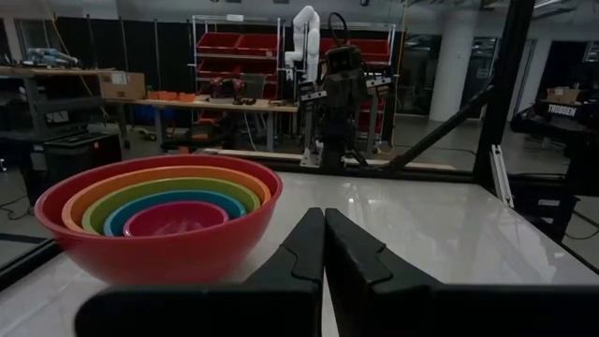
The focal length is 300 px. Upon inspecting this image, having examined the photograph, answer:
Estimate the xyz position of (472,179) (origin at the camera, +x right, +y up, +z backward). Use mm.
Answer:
(411, -20, -727)

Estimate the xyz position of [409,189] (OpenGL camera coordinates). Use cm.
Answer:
(23.9, -4.1, -67.4)

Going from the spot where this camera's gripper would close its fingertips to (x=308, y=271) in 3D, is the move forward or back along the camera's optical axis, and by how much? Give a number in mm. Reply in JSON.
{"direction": "back", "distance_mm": 47}

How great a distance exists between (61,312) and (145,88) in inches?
115.91

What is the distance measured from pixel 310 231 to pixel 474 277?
0.389 meters

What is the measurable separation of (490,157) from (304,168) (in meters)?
0.425

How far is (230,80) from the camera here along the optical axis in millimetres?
2817

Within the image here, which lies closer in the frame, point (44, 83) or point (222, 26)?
point (44, 83)

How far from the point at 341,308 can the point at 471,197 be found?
0.657 meters

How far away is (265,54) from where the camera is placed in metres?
3.537

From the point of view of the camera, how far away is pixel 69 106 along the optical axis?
298.6 centimetres

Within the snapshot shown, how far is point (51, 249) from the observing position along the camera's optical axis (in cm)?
39.4

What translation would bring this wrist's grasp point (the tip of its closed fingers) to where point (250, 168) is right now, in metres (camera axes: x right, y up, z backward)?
(-0.081, 0.023, -0.306)

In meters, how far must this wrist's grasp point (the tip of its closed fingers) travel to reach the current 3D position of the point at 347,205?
0.479

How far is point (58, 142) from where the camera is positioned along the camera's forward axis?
2.109 metres

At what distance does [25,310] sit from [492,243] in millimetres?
598

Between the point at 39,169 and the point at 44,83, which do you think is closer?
the point at 39,169

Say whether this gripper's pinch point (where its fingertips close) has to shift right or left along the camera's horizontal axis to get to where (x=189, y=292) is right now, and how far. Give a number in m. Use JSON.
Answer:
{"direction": "left", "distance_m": 0.023}

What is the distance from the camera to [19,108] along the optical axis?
2.836 metres

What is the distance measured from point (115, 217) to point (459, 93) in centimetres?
478.4

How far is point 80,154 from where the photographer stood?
2.071 metres

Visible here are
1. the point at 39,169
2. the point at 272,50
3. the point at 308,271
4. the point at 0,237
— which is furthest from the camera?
the point at 272,50

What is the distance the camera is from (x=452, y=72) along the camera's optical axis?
13.842ft

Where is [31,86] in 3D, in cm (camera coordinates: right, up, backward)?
(-248.0, 77.5, -274.8)

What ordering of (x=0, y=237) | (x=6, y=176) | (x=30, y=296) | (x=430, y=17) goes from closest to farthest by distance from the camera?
(x=30, y=296) < (x=0, y=237) < (x=6, y=176) < (x=430, y=17)

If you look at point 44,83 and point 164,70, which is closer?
point 44,83

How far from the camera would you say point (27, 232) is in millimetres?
1848
